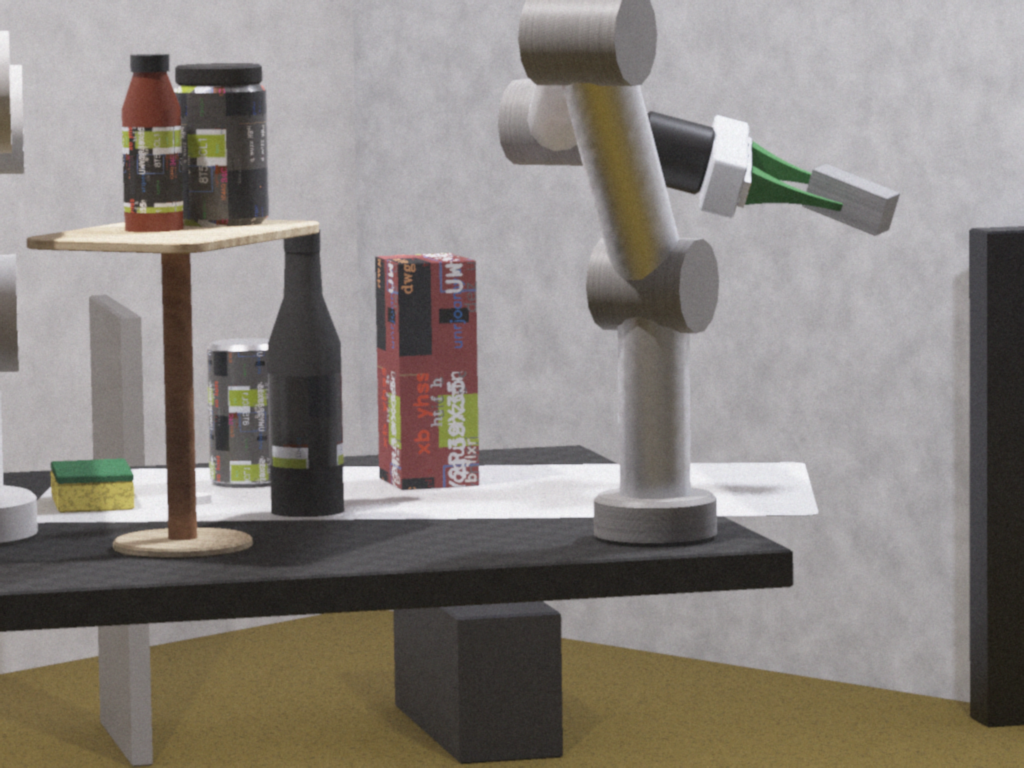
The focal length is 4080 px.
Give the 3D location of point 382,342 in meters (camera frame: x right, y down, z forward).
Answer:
(-0.111, -0.035, 3.487)

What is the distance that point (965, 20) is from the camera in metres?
6.775

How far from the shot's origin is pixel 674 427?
3143 mm

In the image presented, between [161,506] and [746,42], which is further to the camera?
[746,42]

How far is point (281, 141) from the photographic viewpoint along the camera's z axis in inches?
302.54

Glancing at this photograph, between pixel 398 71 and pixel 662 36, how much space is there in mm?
677

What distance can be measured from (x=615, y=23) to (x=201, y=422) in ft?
15.298

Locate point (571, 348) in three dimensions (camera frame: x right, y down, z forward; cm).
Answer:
(10.9, -6.5, 747.6)

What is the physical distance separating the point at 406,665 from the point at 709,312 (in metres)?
3.731

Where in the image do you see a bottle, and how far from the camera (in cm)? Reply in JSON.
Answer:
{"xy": [151, 148], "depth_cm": 310.3}

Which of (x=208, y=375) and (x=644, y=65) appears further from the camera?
(x=208, y=375)

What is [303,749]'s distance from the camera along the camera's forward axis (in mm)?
6604

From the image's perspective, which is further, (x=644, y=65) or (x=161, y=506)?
(x=161, y=506)

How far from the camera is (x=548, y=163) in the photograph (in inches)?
136.49

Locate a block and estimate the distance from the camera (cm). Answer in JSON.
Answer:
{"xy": [855, 199], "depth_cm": 346.1}

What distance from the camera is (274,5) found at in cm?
764.7

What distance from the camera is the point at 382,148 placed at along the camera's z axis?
7.772 m

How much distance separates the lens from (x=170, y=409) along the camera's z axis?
3.140 m

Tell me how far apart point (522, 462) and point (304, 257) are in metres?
0.399
